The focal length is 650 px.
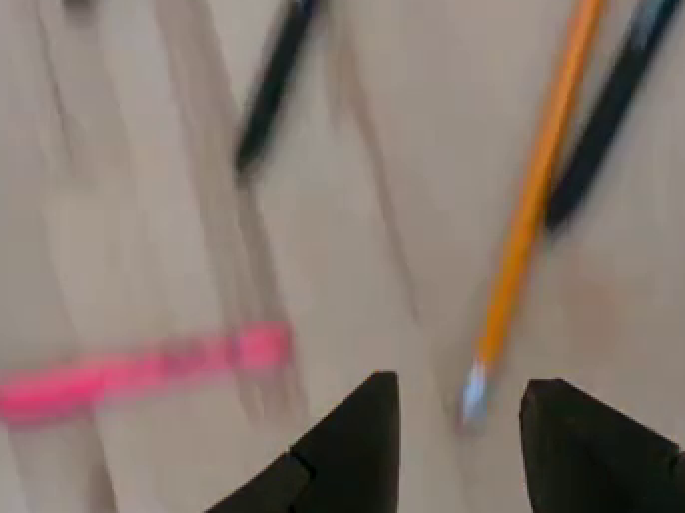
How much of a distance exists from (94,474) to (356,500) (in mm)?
236

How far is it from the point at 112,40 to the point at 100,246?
0.252 ft

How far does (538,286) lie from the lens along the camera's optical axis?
7.80 inches

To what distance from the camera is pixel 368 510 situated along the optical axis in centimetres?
6.7

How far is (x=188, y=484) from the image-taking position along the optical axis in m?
0.250

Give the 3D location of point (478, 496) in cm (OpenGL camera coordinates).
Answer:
(4.5, -8.0, -20.9)

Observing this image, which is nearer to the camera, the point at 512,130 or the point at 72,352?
the point at 512,130

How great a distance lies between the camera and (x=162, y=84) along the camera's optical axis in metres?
0.243

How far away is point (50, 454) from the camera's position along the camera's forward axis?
274 mm

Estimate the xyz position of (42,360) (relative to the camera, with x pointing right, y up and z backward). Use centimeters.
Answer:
(-12.2, -4.3, -27.2)

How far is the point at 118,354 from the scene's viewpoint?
0.258 meters

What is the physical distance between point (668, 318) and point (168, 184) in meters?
0.177

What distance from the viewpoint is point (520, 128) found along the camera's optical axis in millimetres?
197

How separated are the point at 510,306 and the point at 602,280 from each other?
2.9 centimetres

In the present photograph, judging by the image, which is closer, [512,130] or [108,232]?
[512,130]

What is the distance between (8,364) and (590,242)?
23.7 centimetres

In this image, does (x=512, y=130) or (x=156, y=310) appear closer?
(x=512, y=130)

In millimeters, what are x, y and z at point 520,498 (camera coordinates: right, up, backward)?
(58, -79, -204)

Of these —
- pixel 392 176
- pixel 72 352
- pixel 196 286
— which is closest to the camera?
pixel 392 176

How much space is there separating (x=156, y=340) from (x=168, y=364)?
10mm

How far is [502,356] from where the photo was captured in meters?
0.204

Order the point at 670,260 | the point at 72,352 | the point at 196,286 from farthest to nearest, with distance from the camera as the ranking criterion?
the point at 72,352
the point at 196,286
the point at 670,260

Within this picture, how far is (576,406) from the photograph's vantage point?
8.7cm
